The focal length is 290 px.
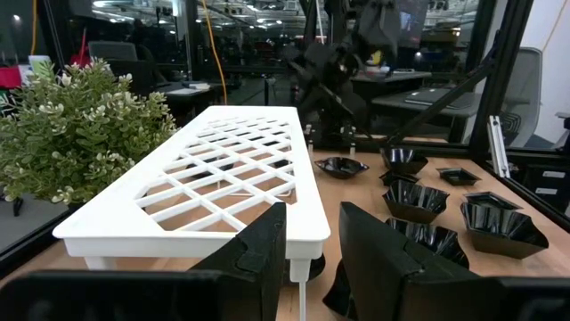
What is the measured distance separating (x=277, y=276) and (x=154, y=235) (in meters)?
0.091

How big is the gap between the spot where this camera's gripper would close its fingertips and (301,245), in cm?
3.8

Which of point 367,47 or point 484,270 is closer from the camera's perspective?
point 484,270

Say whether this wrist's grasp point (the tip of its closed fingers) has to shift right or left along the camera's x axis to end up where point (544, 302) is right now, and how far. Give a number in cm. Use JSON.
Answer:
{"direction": "right", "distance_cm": 2.2}

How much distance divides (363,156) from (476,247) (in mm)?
374

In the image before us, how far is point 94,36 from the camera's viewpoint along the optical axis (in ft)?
9.947

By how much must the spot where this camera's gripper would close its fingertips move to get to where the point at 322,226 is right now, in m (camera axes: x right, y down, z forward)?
(0.008, 0.013, 0.037)

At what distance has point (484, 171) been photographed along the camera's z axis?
653mm

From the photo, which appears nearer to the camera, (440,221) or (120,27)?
(440,221)

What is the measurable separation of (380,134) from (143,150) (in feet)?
2.344

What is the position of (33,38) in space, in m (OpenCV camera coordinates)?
(-2.150, -1.054, 2.416)

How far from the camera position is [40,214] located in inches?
78.50

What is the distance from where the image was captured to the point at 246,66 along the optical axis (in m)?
3.205

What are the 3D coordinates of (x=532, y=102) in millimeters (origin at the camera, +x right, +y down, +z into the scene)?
(1171, -294, 1366)

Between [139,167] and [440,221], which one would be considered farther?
[440,221]

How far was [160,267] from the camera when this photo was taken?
0.319 meters

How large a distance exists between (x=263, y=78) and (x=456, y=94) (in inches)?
108.22

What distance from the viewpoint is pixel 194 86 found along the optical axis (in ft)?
6.923

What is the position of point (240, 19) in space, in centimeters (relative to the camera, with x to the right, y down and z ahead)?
(-50.6, -156.1, 310.6)

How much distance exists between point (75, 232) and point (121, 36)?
3.634 m

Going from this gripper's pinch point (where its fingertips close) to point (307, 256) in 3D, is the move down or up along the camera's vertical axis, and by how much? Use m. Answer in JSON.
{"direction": "down", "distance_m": 0.027}

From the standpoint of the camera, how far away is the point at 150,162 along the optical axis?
235 mm

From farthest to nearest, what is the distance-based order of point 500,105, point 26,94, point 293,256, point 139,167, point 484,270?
point 500,105
point 484,270
point 26,94
point 139,167
point 293,256

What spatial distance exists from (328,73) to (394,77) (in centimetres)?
101.0

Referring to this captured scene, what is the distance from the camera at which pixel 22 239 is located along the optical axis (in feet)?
1.140

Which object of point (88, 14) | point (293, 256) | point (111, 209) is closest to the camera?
point (293, 256)

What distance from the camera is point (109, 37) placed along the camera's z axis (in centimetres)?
304.6
